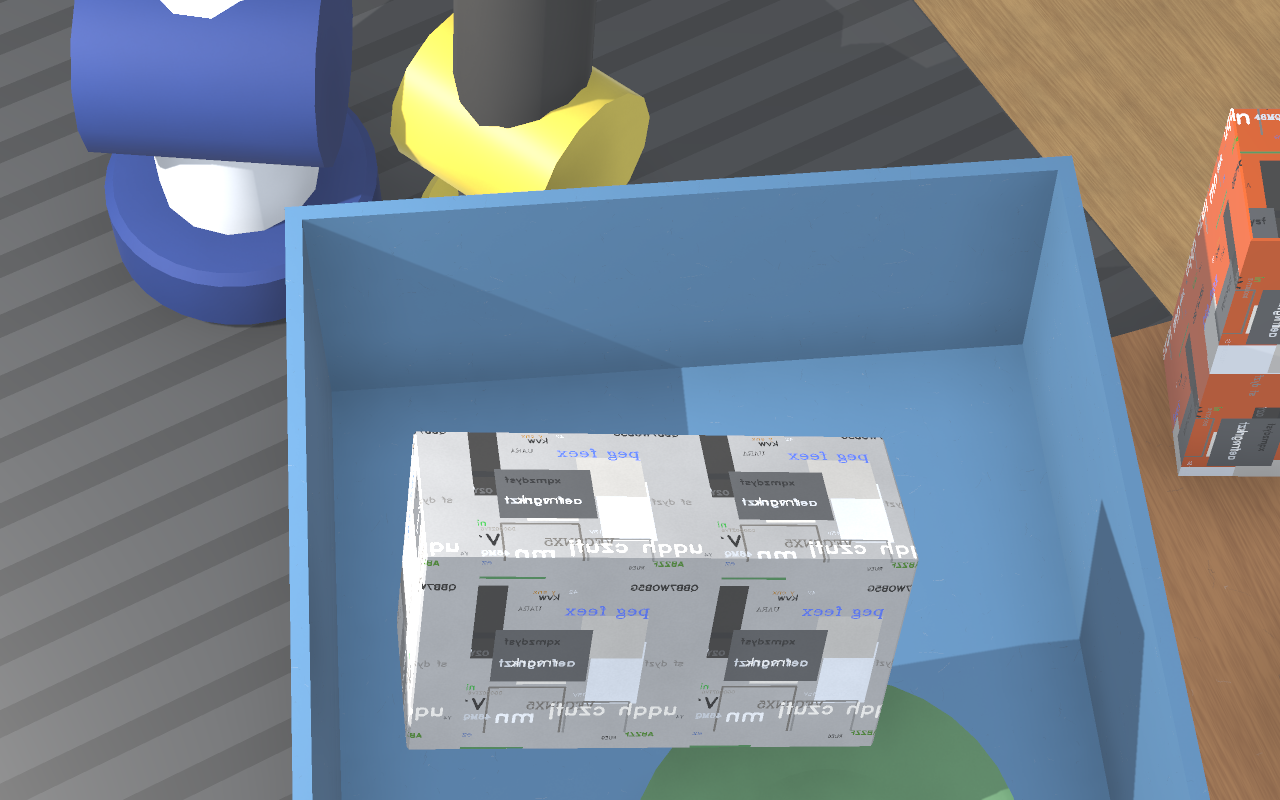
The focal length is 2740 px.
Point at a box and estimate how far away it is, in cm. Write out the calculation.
Position in the image: (649, 590)
Opposite edges: (400, 590), (910, 590)
Apparent size = 910 - 400 = 510 px
Real size ~ 17.6 cm
Depth = focal length * real size / apparent size = 2740 * 17.6 / 510 = 94.6 cm
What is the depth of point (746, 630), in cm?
93.4
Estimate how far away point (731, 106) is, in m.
1.217
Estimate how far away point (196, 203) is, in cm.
112.2
